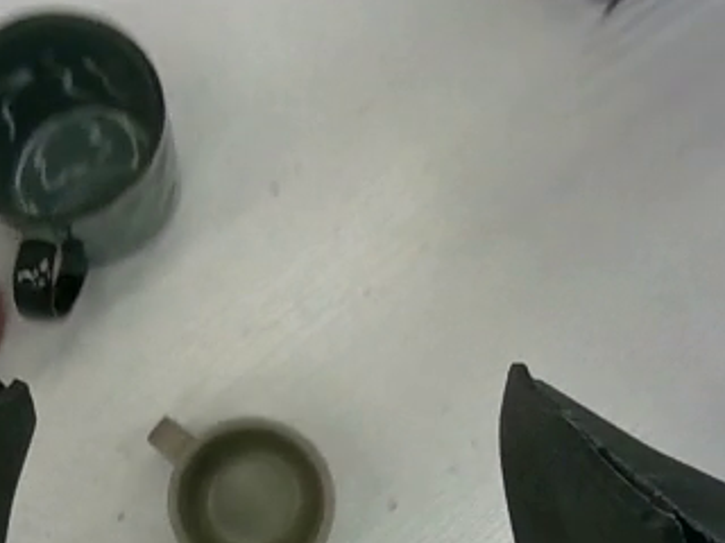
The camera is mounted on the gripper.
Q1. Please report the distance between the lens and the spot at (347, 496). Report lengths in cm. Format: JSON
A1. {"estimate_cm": 40.0}

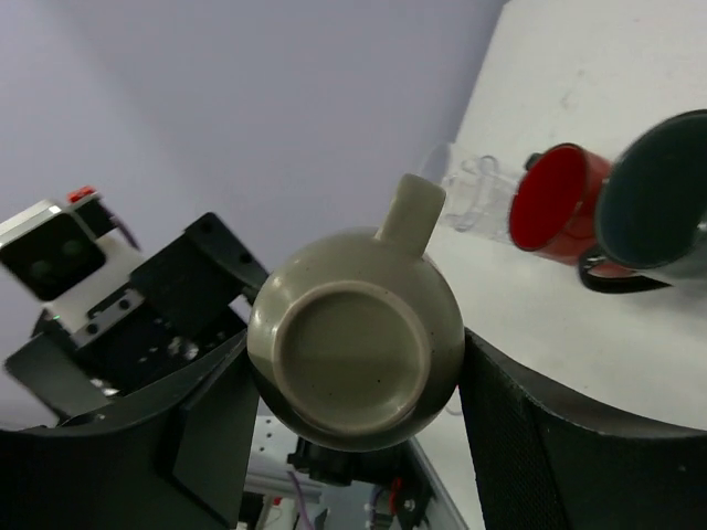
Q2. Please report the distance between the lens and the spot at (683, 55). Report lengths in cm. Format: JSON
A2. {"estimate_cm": 35.4}

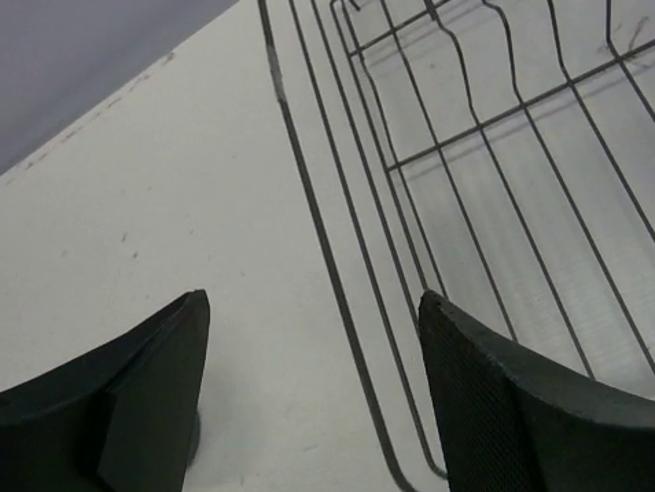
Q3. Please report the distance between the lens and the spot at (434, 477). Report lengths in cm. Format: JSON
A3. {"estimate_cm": 34.2}

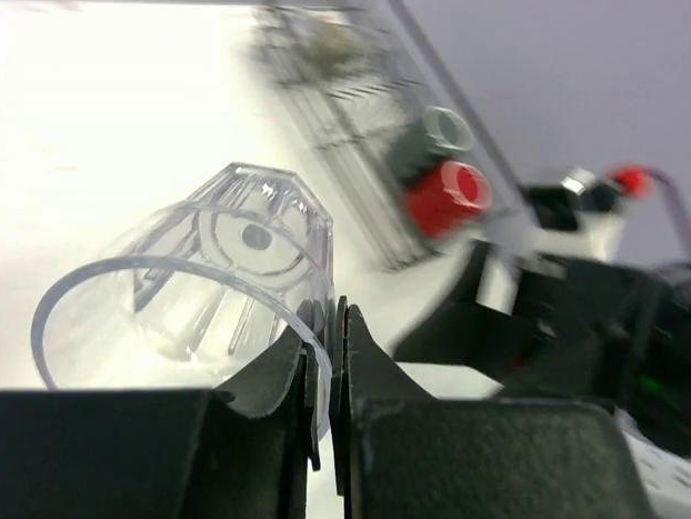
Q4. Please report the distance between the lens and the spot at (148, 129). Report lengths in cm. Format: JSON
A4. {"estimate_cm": 48.7}

